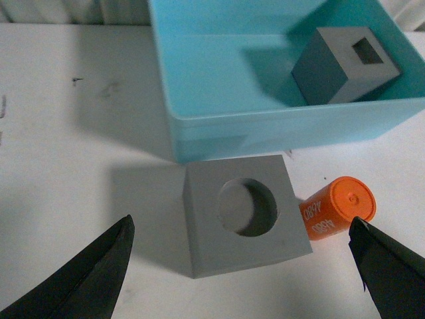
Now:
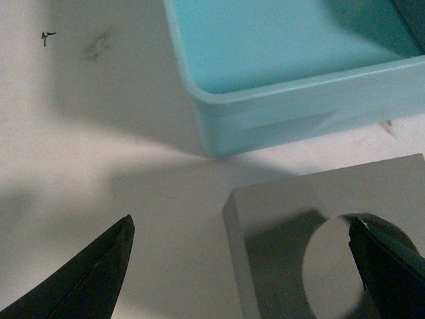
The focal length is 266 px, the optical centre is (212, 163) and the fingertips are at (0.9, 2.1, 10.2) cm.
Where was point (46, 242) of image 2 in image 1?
[67, 209]
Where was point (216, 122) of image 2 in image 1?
[181, 132]
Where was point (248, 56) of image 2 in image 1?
[205, 101]
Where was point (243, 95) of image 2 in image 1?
[197, 117]
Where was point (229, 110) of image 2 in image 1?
[188, 125]
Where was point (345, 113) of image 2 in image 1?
[256, 138]
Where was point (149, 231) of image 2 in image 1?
[134, 205]
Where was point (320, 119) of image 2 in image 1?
[241, 140]
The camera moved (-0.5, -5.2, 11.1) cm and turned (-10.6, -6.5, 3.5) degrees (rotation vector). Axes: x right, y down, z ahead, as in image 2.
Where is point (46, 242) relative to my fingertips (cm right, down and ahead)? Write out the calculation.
In image 1: (67, 209)
Lens distortion: small
Without the rotation = (67, 209) rotated by (10.6, 6.5, -3.5) degrees = (107, 166)
Parallax in y = 166 - 242 = -76 px
Pixels from centre = 166 - 163 = 3 px
Depth = (focal length * move down - pixels from centre * move ahead) / parallax = (266 * (-5.2) - 3 * 11.1) / (-76) = (-1383.2 - 33.3) / (-76) = -1416.5 / (-76) = 18.6 cm
Right of the camera = (x - centre x) * depth / focal length = (46 - 212) * 18.6 / 266 = -11.6 cm
Down from the camera = (y - centre y) * depth / focal length = (242 - 163) * 18.6 / 266 = 5.5 cm
From the fingertips = (right, down, depth) - fingertips = (-11.6, 5.5, 18.6) - (0.9, 2.1, 10.2) = (-12.5, 3.4, 8.4) cm
If I closed now, would that point be between the fingertips? no
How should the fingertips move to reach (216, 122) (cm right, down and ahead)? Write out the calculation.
In image 1: (181, 132)
Lens distortion: small
Without the rotation = (181, 132) rotated by (10.6, 6.5, -3.5) degrees = (207, 82)
Parallax in y = 82 - 122 = -40 px
Pixels from centre = 82 - 163 = -81 px
Depth = (focal length * move down - pixels from centre * move ahead) / parallax = (266 * (-5.2) - (-81) * 11.1) / (-40) = (-1383.2 - (-899.1)) / (-40) = -484.1 / (-40) = 12.1 cm
Right of the camera = (x - centre x) * depth / focal length = (216 - 212) * 12.1 / 266 = 0.2 cm
Down from the camera = (y - centre y) * depth / focal length = (122 - 163) * 12.1 / 266 = -1.9 cm
From the fingertips = (right, down, depth) - fingertips = (0.2, -1.9, 12.1) - (0.9, 2.1, 10.2) = (-0.7, -4.0, 1.9) cm
If I closed now, would that point be between the fingertips? no
